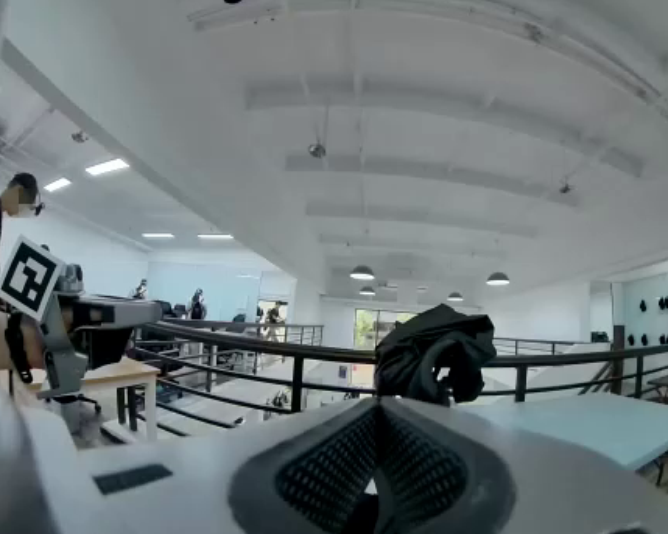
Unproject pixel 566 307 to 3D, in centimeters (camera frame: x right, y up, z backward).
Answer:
(475.8, -82.8, -338.2)

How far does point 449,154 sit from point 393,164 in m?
0.92

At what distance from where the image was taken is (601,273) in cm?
248.4

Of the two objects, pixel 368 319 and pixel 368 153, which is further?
pixel 368 319

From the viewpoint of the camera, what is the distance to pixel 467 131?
253.2 centimetres

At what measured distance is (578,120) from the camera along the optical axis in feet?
5.29

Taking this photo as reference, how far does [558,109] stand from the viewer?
5.397 ft

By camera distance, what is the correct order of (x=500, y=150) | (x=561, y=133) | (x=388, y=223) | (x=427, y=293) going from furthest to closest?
(x=427, y=293) > (x=388, y=223) > (x=500, y=150) > (x=561, y=133)

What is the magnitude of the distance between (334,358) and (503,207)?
4.54 metres

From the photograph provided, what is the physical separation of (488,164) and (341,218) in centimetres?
321.8

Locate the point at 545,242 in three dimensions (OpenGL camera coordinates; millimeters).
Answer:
(4799, 639, -4043)

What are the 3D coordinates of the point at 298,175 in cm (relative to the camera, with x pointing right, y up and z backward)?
(-67.6, 164.5, -417.2)

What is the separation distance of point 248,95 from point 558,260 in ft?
20.54

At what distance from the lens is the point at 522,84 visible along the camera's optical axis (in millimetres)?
1602

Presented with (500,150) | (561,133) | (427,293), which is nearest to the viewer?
(561,133)

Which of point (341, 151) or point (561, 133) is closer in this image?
point (561, 133)

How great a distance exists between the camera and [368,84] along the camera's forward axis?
2.24 metres

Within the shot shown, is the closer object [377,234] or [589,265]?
[589,265]

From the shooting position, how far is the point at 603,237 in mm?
2472

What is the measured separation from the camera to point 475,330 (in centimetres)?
57.6

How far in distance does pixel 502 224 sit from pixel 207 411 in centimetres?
610.4

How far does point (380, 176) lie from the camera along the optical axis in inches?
151.34

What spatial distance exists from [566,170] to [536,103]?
1.59 meters
